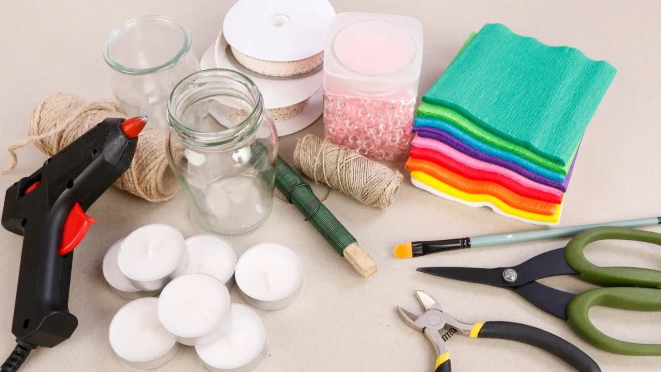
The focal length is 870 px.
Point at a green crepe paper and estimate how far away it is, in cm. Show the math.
Location: (524, 91)
Endpoints: (445, 73), (595, 108)
Span in the image = sqrt((595 - 445)**2 + (108 - 73)**2) = 154 px
Real span ~ 8.8 cm
Distance from the camera = focal length * real span / span in the image = 870 * 8.8 / 154 = 49.7 cm
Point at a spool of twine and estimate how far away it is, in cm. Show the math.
Location: (347, 171)
Endpoints: (295, 149), (396, 194)
Span in the image = sqrt((396 - 295)**2 + (194 - 149)**2) = 111 px
Real span ~ 6.4 cm
Distance from the camera = focal length * real span / span in the image = 870 * 6.4 / 111 = 50.2 cm
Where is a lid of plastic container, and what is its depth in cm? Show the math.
Location: (374, 48)
Endpoints: (326, 46), (422, 50)
Span in the image = sqrt((422 - 326)**2 + (50 - 46)**2) = 96 px
Real span ~ 5.5 cm
Distance from the camera = focal length * real span / span in the image = 870 * 5.5 / 96 = 49.8 cm
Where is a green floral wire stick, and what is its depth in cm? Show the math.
Location: (322, 218)
Endpoints: (276, 164), (371, 274)
Span in the image = sqrt((371 - 276)**2 + (274 - 164)**2) = 145 px
Real span ~ 8.2 cm
Distance from the camera = focal length * real span / span in the image = 870 * 8.2 / 145 = 49.2 cm
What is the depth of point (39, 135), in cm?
49.7
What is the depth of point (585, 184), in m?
0.519
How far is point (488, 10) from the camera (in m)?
0.617
